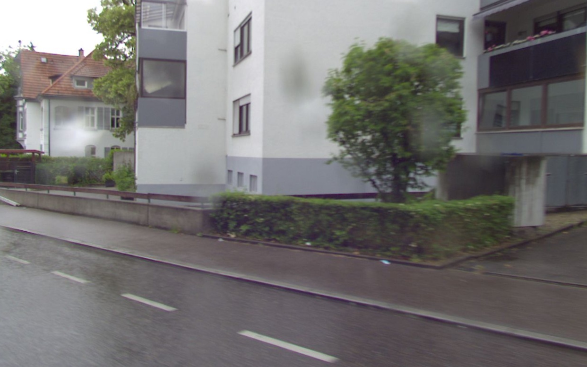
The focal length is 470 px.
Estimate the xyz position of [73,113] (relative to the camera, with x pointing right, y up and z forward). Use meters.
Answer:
(-19.81, 6.05, 40.69)

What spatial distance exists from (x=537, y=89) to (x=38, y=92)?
42612 millimetres

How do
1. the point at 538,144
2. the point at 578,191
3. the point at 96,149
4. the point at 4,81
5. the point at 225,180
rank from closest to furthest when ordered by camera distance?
the point at 578,191
the point at 538,144
the point at 225,180
the point at 96,149
the point at 4,81

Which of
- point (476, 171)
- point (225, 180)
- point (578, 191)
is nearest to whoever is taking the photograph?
point (476, 171)

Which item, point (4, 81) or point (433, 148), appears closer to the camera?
point (433, 148)

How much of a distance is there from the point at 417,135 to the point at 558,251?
2952 mm

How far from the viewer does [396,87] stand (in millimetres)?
8457

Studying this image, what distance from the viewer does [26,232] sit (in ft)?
36.2

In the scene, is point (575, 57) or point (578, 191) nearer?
point (578, 191)

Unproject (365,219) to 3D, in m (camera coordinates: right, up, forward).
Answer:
(1.12, -0.55, 7.62)

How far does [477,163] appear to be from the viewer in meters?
9.44

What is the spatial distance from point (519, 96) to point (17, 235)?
16.9m

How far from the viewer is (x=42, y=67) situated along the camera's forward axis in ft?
147

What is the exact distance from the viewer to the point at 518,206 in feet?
27.8

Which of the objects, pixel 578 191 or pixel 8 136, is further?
pixel 8 136

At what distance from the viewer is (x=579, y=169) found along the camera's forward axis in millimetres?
11858

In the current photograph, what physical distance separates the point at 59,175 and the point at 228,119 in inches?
628

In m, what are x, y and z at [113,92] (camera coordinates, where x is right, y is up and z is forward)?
(-12.80, 6.28, 32.32)

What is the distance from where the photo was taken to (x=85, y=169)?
2980 centimetres

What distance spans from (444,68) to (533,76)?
776 centimetres

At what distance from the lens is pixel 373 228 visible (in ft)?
26.9

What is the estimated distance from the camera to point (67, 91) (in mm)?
40556

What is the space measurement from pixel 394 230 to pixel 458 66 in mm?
3245
